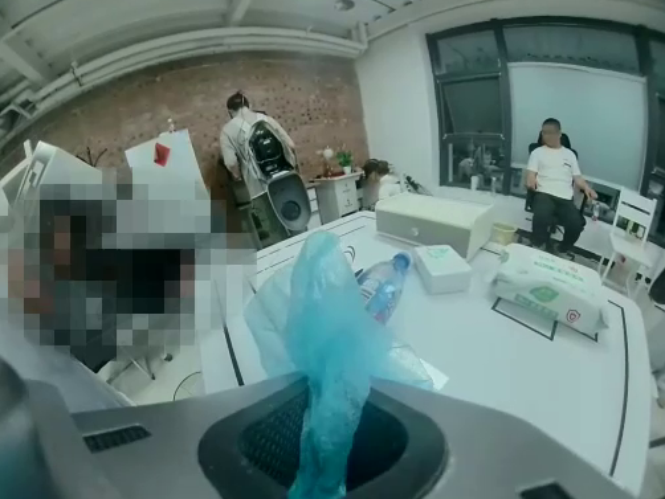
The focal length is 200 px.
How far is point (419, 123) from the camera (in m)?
2.13
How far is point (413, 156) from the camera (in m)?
2.44
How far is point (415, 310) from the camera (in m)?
0.27
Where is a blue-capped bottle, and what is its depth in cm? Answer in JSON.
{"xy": [380, 282], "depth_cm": 23.4}
